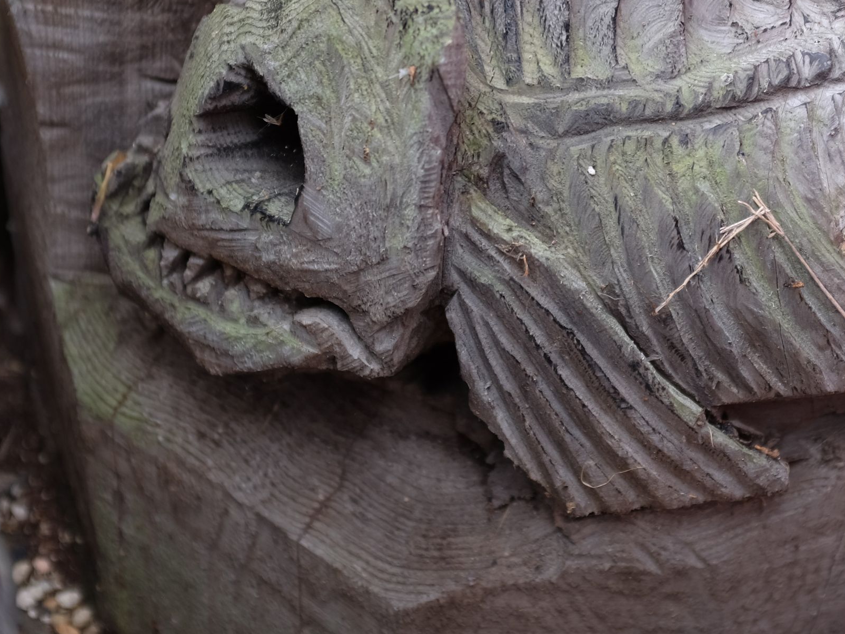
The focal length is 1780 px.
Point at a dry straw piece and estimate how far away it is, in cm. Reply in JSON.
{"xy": [776, 230], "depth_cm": 59.3}
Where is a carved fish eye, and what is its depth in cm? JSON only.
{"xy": [247, 148], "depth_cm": 66.7}
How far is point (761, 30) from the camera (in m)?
0.620
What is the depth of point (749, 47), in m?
0.618
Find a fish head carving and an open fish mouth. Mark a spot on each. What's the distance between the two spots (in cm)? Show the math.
Fish head carving: at (302, 157), depth: about 67.6 cm
Open fish mouth: at (221, 296), depth: about 66.1 cm
Gap across the image: about 5.9 cm
Depth gap = 67.6 - 66.1 = 1.5 cm
Distance = sqrt(gap across the image^2 + depth gap^2) = sqrt(5.9^2 + 1.5^2) = 6.1 cm
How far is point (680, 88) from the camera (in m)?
0.612
